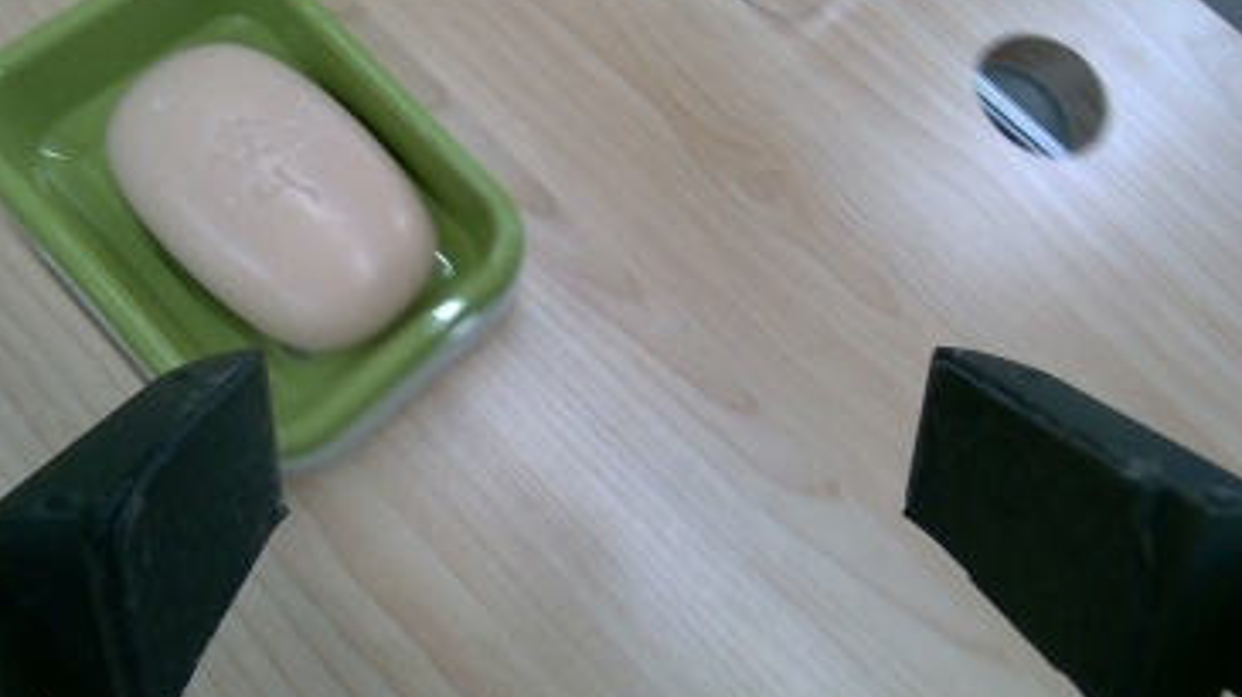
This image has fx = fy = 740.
Is the soap wider than 4 cm in width? Answer yes or no.
yes
Seen from the wrist camera, is moving the dish near <39, 107> toward the soap a move to the right or to the left?
right
